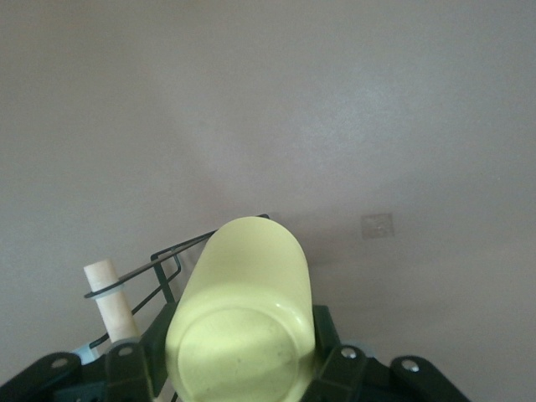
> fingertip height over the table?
16.4 centimetres
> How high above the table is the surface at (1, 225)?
0.0 centimetres
